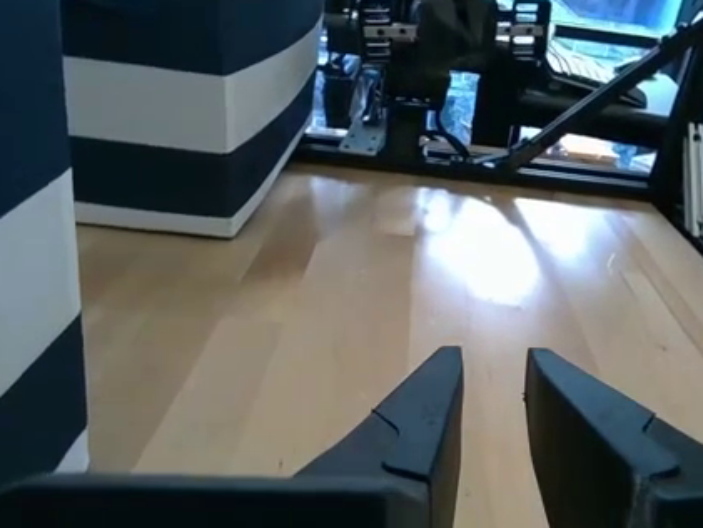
Which sits further from the lens, point (336, 268) or point (603, 346)?
point (336, 268)
Which sits further from the lens, point (488, 306) or point (460, 218)?
point (460, 218)
Which sits further from the lens, point (45, 411) or point (695, 92)?
point (695, 92)
Distance of point (478, 17) from the lens? Give it in centimeters.
47.0 centimeters
